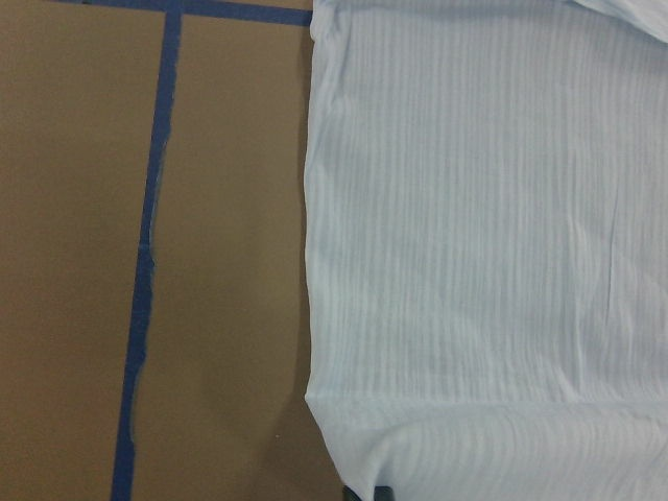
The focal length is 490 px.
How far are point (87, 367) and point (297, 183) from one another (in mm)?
142

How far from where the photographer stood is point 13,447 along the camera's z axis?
0.773 ft

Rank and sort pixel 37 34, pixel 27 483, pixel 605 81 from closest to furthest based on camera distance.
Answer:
pixel 27 483 < pixel 37 34 < pixel 605 81

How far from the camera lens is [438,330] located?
0.848 ft

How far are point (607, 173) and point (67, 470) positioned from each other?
0.327 meters

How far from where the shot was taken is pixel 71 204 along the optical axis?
251mm

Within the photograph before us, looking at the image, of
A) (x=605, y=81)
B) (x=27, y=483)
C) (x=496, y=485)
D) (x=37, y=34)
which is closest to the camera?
(x=496, y=485)

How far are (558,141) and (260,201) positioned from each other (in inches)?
6.77

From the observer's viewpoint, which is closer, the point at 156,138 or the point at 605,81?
the point at 156,138

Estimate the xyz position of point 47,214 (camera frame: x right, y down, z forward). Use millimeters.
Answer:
(-147, -20, 249)

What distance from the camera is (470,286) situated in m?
0.263

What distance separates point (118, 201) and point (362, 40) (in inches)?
6.28

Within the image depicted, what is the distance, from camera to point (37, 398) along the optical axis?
23.9 centimetres

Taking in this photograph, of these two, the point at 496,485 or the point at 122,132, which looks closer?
the point at 496,485

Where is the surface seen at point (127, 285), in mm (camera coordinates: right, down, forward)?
(-106, 16, 249)

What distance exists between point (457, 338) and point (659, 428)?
4.03 inches

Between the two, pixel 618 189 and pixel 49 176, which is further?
pixel 618 189

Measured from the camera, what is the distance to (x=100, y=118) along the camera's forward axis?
0.257 meters

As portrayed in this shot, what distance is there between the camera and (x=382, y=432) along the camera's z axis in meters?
0.178

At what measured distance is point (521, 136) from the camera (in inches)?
10.82

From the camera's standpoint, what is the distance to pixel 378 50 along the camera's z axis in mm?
273

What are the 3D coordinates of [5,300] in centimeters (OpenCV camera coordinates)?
(-16.5, 2.3, 24.3)

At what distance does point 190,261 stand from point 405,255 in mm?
114
